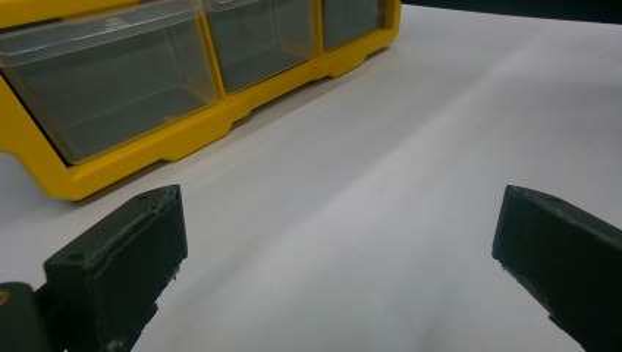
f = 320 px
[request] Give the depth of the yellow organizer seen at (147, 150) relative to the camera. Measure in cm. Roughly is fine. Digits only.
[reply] 23
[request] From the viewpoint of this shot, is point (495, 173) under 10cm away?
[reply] no
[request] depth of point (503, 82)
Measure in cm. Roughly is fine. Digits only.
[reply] 32
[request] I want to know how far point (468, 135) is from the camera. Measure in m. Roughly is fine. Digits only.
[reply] 0.25
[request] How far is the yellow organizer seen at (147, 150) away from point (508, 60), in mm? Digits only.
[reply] 385
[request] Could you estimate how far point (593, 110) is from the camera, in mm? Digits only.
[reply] 272
